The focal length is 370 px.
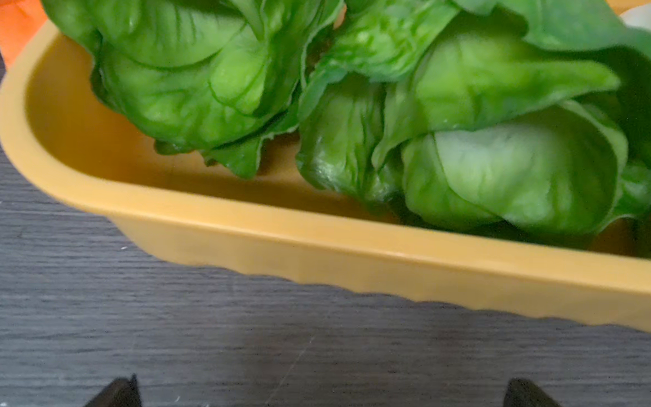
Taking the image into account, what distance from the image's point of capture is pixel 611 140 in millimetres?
106

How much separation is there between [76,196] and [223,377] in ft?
0.258

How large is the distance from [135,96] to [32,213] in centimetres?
8.4

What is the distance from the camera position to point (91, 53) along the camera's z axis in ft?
0.414

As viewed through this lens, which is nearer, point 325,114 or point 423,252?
point 423,252

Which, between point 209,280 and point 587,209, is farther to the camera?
point 209,280

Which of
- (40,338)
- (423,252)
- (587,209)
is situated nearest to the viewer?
(423,252)

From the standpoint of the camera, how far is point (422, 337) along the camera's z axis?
0.150 meters

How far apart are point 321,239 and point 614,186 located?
0.088 m

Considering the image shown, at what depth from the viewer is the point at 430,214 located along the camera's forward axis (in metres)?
0.132

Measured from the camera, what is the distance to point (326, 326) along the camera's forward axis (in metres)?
0.150

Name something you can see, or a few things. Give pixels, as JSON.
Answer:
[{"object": "yellow tray", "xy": [280, 246]}]

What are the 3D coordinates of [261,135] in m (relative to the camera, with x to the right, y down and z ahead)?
(-0.025, -0.025, 0.143)

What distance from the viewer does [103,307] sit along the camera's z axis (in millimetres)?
150

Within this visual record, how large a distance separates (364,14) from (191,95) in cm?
6.6

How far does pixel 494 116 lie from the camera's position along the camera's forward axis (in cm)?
10.7

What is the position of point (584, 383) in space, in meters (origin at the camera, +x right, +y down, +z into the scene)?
(0.098, 0.063, 0.143)

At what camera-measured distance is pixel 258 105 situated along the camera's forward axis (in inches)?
5.02
